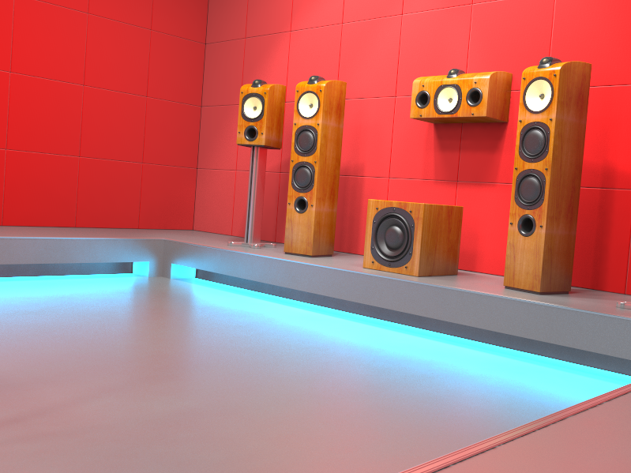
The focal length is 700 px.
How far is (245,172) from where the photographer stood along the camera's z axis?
528cm

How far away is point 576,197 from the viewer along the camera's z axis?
122 inches

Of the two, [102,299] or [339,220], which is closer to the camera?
[102,299]

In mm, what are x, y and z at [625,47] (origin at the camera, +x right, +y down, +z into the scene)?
(1489, -906, 3294)

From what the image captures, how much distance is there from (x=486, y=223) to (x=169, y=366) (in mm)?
2105

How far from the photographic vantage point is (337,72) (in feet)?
15.2

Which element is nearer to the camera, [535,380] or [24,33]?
[535,380]

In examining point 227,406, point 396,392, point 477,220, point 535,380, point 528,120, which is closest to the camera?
point 227,406

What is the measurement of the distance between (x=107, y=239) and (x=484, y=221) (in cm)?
226

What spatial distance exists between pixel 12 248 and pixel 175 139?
1897 millimetres

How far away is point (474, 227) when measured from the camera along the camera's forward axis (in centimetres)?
388

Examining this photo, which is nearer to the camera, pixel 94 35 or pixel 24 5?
pixel 24 5

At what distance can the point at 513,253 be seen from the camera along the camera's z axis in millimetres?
3137

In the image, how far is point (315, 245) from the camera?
4047 mm

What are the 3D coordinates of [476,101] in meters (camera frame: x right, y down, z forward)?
(0.86, -0.72, 3.69)

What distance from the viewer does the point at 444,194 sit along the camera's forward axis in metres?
4.02

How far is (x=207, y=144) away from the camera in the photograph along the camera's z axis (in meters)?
5.62

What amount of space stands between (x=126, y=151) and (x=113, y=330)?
8.71 feet

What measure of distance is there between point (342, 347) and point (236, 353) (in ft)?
1.51

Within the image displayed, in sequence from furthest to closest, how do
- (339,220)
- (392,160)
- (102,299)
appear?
(339,220), (392,160), (102,299)

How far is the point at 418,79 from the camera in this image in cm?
390

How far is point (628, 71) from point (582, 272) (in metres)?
1.00

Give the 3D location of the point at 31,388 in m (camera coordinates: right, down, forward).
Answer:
(-0.80, 0.43, 2.02)
